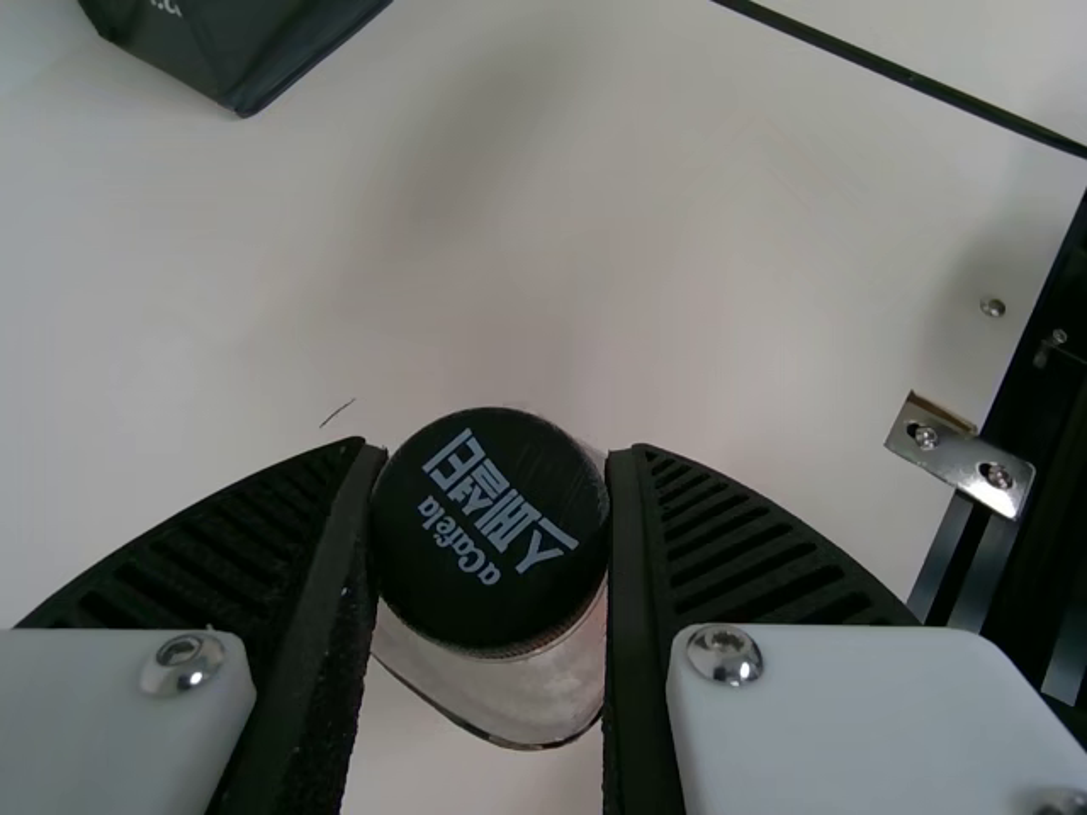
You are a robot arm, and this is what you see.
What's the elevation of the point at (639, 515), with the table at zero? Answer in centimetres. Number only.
21.3
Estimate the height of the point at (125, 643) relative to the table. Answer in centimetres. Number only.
24.0
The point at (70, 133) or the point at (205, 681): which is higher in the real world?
point at (205, 681)
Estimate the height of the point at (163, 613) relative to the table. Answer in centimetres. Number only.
23.0
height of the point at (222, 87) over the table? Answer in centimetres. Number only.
1.8
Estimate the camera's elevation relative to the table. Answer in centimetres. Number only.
31.4
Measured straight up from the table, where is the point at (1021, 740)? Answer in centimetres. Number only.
25.0
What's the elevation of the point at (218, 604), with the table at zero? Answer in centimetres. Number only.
22.8
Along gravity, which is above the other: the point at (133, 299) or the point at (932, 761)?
point at (932, 761)
